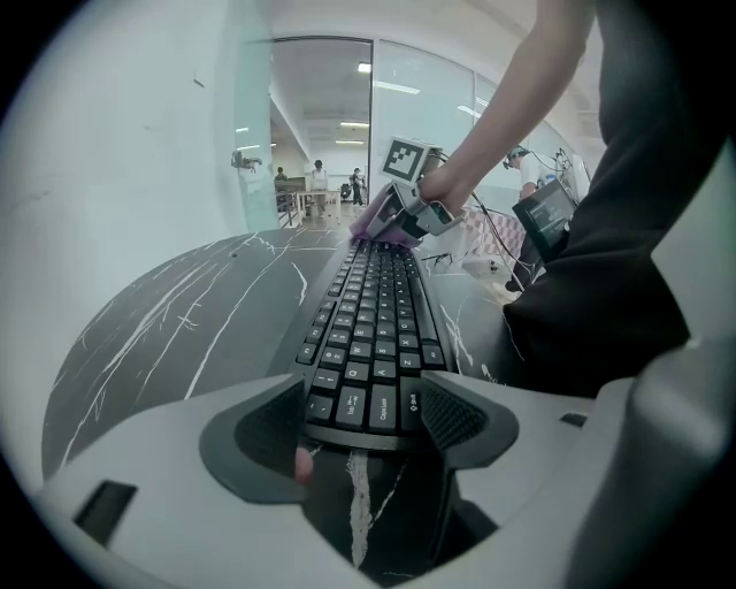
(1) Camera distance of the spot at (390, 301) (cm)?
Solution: 18.0 cm
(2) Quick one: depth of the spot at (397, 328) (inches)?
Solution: 5.9 in
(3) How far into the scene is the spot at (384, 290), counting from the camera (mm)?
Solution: 198 mm
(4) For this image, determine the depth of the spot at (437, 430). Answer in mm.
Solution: 70 mm
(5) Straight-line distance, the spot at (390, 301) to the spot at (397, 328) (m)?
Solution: 0.037 m
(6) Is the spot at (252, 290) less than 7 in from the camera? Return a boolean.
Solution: false
